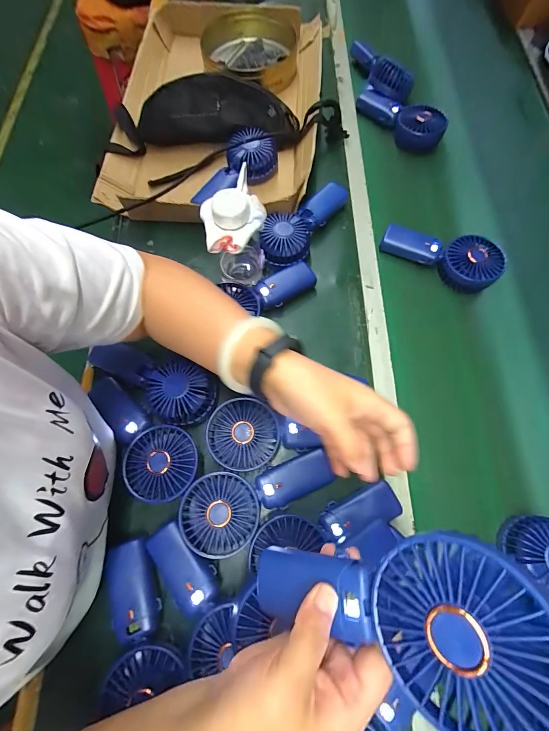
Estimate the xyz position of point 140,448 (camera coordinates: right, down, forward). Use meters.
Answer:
(-0.161, 0.100, 0.377)

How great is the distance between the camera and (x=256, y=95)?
51.1 cm

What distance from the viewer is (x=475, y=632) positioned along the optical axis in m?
0.150

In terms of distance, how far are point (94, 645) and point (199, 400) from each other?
1.000 feet

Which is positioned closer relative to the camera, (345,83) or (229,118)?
(229,118)

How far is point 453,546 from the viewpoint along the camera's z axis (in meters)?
0.166

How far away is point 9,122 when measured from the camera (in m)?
1.421

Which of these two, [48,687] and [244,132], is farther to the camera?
[244,132]

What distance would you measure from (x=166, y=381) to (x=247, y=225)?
0.215 meters

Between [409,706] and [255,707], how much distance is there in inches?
9.64

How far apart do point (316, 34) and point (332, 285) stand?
1.743 ft

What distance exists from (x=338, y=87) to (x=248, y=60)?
0.594ft

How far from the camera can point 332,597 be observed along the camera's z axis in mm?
198

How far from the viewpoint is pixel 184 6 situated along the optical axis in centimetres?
60.1

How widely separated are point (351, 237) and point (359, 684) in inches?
20.95

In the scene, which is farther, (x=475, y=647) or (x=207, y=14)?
(x=207, y=14)

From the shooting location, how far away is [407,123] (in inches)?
22.80

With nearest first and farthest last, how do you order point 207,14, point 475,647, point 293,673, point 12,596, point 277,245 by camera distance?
1. point 475,647
2. point 293,673
3. point 12,596
4. point 277,245
5. point 207,14

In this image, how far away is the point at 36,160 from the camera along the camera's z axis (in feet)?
4.710

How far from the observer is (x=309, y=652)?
6.94 inches

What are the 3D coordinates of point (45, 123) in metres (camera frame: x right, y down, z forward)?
(-1.006, -1.065, 1.384)

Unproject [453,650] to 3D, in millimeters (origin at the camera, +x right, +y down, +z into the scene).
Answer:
(86, 138, 152)

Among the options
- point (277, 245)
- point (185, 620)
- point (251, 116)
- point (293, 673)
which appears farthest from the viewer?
point (251, 116)
